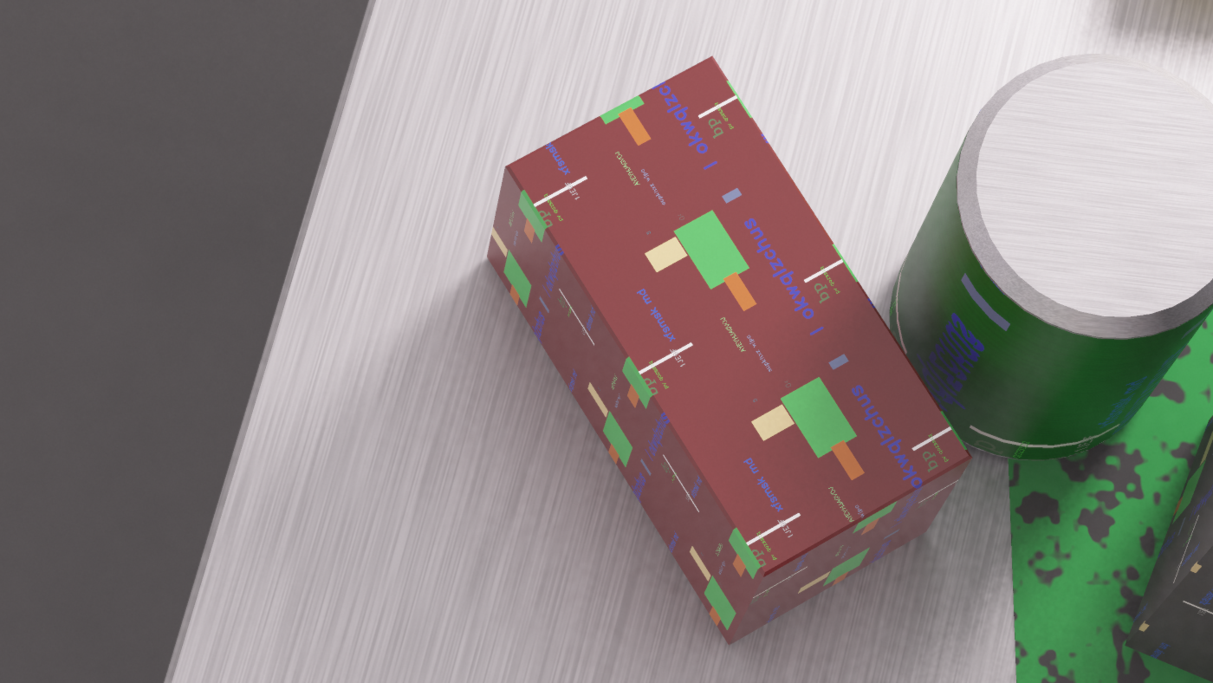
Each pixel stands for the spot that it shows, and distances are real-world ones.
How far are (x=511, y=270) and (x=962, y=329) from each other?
124 mm

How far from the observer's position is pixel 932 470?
3.285 ft

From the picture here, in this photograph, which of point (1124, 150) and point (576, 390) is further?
point (576, 390)

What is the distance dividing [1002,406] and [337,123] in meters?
0.20

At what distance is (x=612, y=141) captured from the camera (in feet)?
3.35

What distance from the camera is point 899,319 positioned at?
1.06 meters

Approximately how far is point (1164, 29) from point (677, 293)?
19.2 centimetres

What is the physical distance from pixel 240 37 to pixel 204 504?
9.11 inches

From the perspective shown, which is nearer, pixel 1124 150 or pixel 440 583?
pixel 1124 150

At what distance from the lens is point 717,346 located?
1006mm

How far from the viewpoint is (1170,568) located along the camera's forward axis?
103.3 cm

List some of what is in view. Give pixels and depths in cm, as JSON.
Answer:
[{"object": "can", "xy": [1063, 256], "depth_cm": 97.8}]

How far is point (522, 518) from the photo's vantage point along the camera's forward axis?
105.9 cm

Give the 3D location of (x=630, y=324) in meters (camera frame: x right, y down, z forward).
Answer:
(0.006, -0.004, 1.006)

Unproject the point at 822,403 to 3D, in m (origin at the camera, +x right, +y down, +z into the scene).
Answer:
(0.053, 0.015, 1.004)

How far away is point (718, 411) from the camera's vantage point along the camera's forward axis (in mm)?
1001

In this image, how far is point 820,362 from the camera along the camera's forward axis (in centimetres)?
100.7
